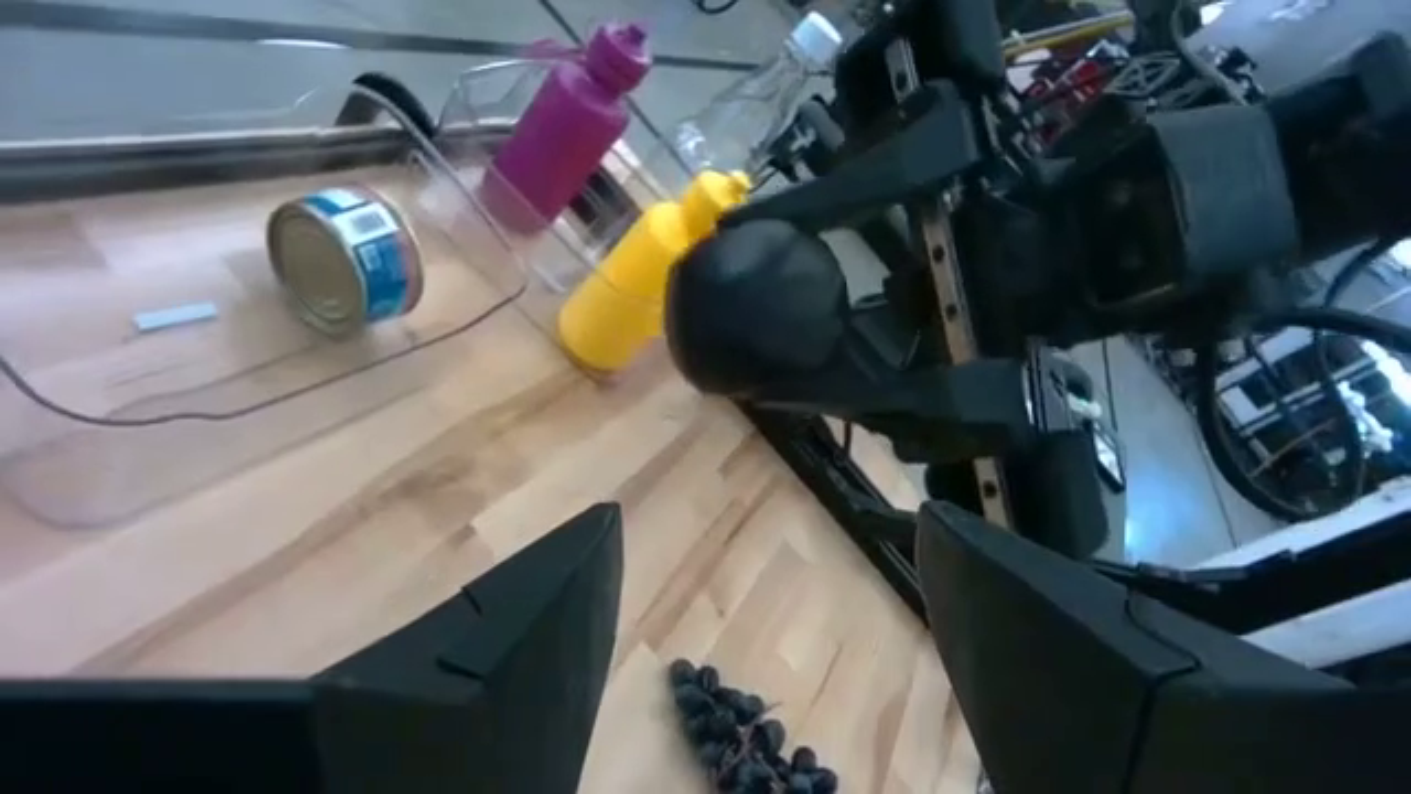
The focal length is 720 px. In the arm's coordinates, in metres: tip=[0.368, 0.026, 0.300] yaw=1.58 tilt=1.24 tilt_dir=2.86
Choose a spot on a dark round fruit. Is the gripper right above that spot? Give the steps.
Dark round fruit: at (684, 671)
Where the gripper would land: below the image
Error right in the image ≈ 0.210 m
Error up in the image ≈ 0.142 m
Image right, in the arm's axes = (cos(yaw), sin(yaw)) = (cos(1.58), sin(1.58)) = (-0.009, 1.000)
Image up, in the arm's axes = (-sin(yaw), cos(yaw)) = (-1.000, -0.009)
Move = error right * image right + error up * image up = 0.210 * (-0.009, 1.000) + 0.142 * (-1.000, -0.009) = (-0.144, 0.209) m
New position = tip + move = (0.368, 0.026) + (-0.144, 0.209) = (0.224, 0.235) m
Length of the move = sqrt((-0.144)^2 + 0.209^2) = 0.254 m
Lined up (within 0.02 m)? 0.254 >= 0.02, so no
